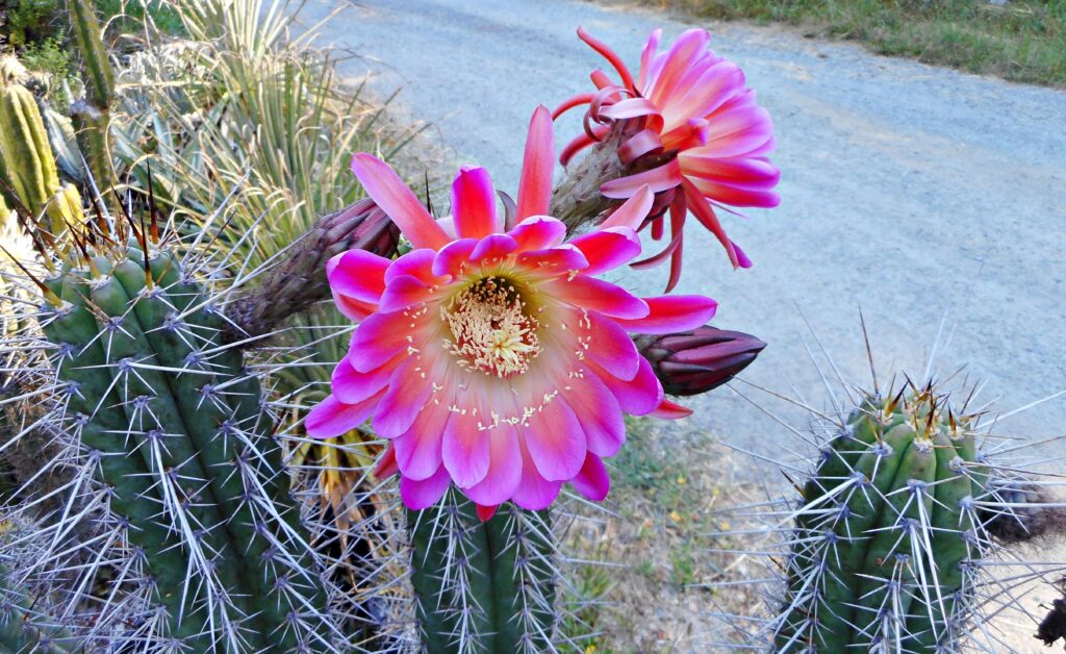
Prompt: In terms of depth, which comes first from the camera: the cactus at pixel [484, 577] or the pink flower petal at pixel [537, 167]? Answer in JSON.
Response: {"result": "pink flower petal"}

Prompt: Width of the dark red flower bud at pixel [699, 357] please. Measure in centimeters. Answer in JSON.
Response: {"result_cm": 2.5}

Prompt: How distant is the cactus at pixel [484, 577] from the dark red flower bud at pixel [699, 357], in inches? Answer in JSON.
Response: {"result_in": 6.8}

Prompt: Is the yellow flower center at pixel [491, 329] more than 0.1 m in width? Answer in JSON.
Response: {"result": false}

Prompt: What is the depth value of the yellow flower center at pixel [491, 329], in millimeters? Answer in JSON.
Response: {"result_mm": 464}

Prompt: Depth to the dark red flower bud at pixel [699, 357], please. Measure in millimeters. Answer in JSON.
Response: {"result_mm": 459}

